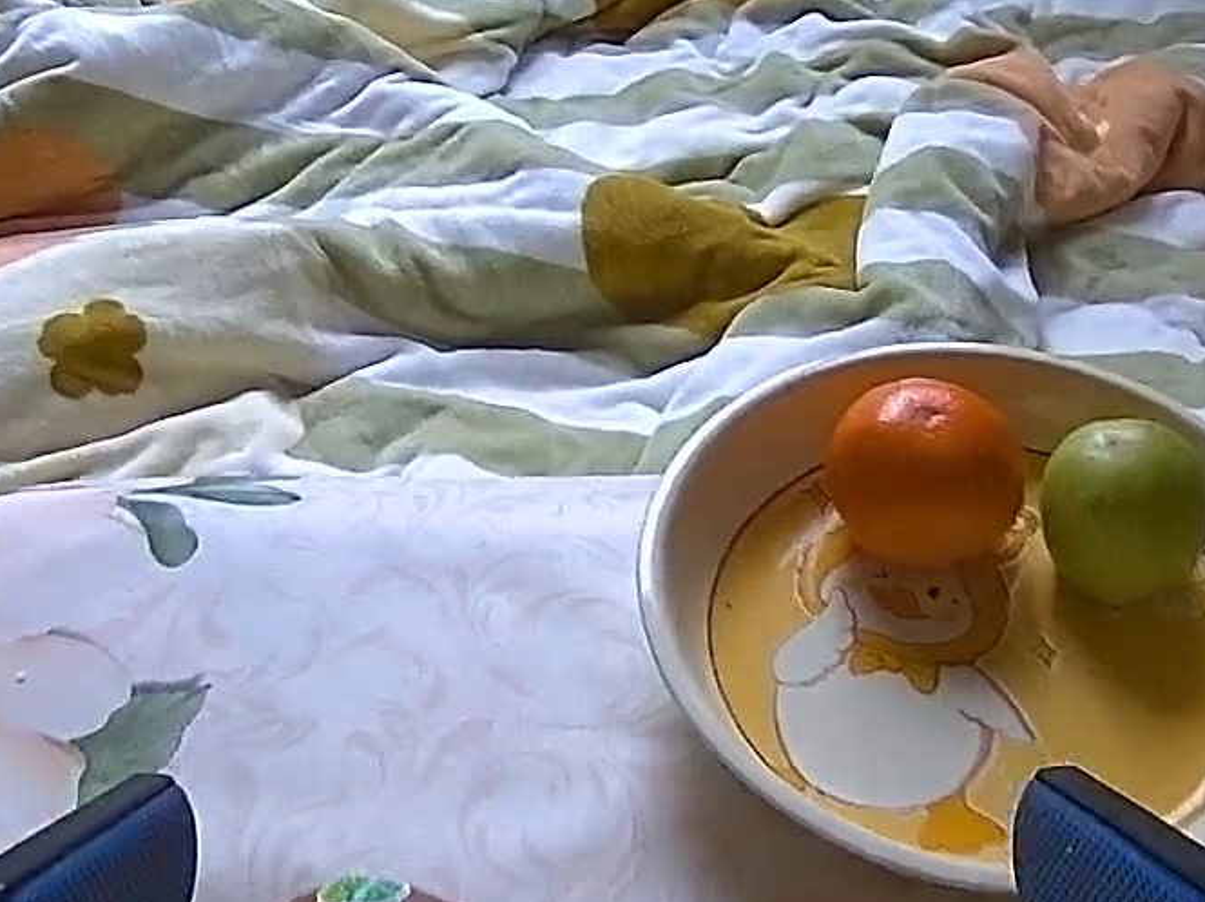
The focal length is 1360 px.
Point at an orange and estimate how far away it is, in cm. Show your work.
Position in the image: (919, 462)
Edge pixels: (821, 470), (1026, 470)
Size in the image = 1026 - 821 = 205 px
Actual size ≈ 5.9 cm
Distance from the camera = focal length · actual size / size in the image = 1360 · 5.9 / 205 = 39.1 cm
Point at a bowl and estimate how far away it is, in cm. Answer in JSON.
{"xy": [888, 707], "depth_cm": 35.3}
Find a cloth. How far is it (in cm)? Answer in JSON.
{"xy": [415, 683], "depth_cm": 37.0}
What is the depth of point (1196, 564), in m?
0.364
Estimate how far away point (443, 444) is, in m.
0.709
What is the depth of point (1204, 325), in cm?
80.2
